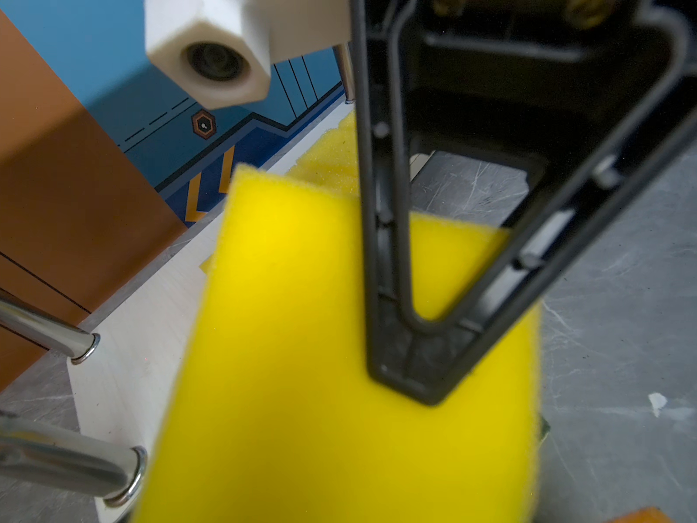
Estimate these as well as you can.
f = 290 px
<question>Need to know how much deeper the surface at [126, 67] is than the surface at [544, 434]. Reply in plain English.</question>
<answer>Around 8.4 in, I think.</answer>
<question>Need to know how much deeper the surface at [135, 235] is than the surface at [148, 447]. Reply in plain English.</question>
<answer>Around 11.4 in, I think.</answer>
<question>Need to know how much deeper the surface at [117, 197] is than the surface at [550, 328]. Reply in plain English.</question>
<answer>Around 8.4 in, I think.</answer>
<question>How far is the surface at [126, 67] away from the surface at [135, 235]? Reply in plain English.</question>
<answer>9.5 in or so.</answer>
<question>What distance is the surface at [370, 83] from the camera at? Reply in plain English.</question>
<answer>The camera is 2.2 in from the surface at [370, 83].</answer>
<question>The surface at [148, 447] from the surface at [550, 328], distance? Reply in plain English.</question>
<answer>Best guess: 11.5 in.</answer>
<question>Distance of the surface at [544, 434] relative to the surface at [117, 197]? Reply in plain English.</question>
<answer>That's roughly 23.0 in.</answer>
